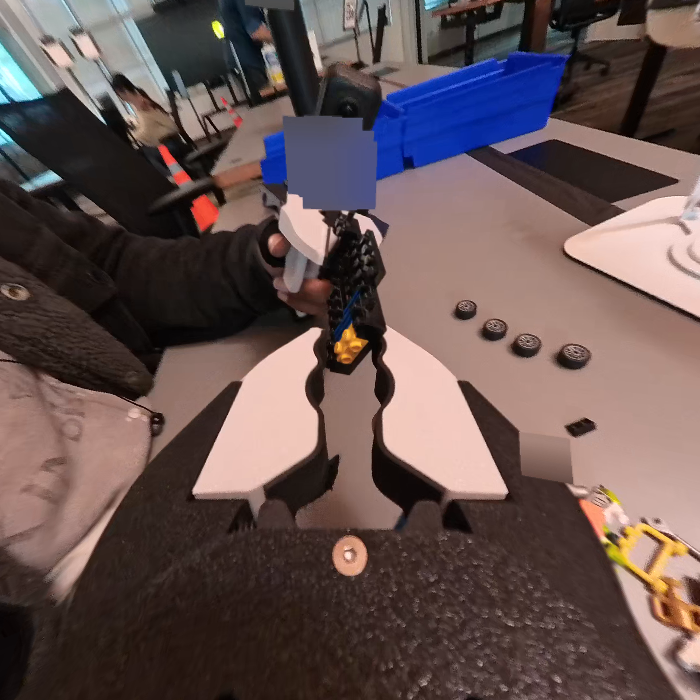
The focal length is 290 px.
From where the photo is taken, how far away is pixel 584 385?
0.228m

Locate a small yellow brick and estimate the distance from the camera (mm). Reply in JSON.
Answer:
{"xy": [349, 343], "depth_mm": 120}

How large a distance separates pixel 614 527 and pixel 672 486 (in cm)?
4.6

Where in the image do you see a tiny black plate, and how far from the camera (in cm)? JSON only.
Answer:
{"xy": [580, 427], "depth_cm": 20.7}

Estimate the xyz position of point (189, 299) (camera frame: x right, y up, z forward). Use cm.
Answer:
(-19.1, 6.1, 35.1)

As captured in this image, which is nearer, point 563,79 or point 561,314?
point 561,314

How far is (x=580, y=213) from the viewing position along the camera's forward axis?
37.3 centimetres

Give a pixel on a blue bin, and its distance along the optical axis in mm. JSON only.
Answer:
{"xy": [469, 113], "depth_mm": 544}

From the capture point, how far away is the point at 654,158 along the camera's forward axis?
414 mm

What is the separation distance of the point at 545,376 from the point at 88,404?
15.68 inches

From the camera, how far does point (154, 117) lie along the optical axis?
3143 millimetres

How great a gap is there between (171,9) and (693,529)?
6.373 metres

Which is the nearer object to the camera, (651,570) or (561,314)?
(651,570)

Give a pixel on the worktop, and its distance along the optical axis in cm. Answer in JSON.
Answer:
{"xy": [473, 242], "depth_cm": 38.5}

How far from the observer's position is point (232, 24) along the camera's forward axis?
2297mm

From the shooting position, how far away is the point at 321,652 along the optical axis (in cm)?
4.0

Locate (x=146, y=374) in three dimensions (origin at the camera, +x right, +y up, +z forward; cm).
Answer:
(-23.0, -2.7, 33.2)

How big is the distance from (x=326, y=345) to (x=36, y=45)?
24.160ft

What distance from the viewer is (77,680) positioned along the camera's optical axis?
3.8 centimetres

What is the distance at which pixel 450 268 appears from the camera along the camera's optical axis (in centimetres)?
36.3

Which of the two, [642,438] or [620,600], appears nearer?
[620,600]
